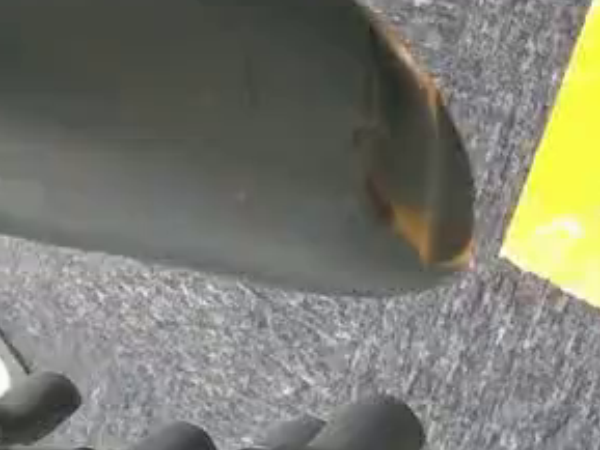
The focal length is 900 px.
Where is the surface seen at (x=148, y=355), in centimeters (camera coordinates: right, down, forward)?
(-16.3, 13.9, 94.4)

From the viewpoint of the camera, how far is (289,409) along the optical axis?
31.31 inches

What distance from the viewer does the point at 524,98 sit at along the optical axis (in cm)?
66.0

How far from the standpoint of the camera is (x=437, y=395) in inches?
27.29

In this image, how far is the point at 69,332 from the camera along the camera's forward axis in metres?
1.052

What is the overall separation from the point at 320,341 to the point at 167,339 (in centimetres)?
21.3

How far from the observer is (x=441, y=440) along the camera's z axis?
26.97 inches

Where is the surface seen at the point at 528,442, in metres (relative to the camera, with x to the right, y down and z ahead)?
(0.152, 0.148, 0.639)

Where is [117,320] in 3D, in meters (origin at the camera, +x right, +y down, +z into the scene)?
(-0.206, 0.107, 0.990)

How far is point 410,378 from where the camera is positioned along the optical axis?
0.710 meters

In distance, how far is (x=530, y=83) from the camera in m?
0.658

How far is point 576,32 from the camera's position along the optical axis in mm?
637

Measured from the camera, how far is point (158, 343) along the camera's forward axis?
0.935m
